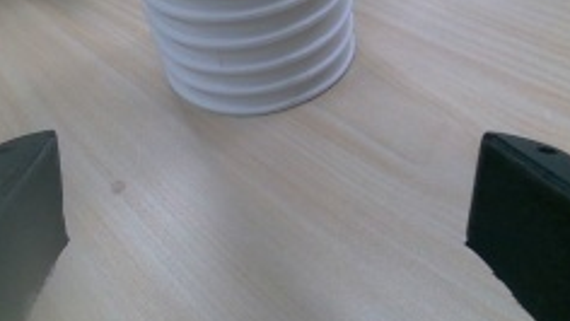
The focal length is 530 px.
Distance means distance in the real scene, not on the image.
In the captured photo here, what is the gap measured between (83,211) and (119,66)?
0.278 ft

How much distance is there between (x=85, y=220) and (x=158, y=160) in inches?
1.41

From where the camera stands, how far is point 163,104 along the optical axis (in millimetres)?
224

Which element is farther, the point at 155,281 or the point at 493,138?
the point at 155,281

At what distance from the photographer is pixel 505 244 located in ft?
0.310

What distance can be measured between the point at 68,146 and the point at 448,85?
0.157 meters

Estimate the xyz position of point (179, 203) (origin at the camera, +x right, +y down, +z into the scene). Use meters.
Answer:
(-0.039, 0.016, 0.189)

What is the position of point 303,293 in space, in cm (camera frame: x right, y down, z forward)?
(0.5, 4.0, 16.4)

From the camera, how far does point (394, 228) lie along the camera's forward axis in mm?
176

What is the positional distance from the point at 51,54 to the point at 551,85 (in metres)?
0.228

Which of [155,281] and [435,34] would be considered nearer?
[155,281]

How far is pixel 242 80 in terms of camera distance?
0.655 feet

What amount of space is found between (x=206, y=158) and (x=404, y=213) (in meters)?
0.075

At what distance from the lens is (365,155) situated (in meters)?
0.196

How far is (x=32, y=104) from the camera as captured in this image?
0.234 meters

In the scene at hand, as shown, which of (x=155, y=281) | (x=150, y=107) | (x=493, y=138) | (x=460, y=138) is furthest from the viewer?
(x=150, y=107)

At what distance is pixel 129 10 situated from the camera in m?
0.277

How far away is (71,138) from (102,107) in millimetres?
21

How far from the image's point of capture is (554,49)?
22.3cm

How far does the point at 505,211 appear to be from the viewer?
9.3 cm

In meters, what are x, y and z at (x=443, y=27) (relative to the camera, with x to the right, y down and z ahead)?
(0.069, -0.059, 0.239)

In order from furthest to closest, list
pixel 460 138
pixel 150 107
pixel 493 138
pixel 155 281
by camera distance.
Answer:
pixel 150 107 → pixel 460 138 → pixel 155 281 → pixel 493 138

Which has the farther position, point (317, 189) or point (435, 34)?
point (435, 34)
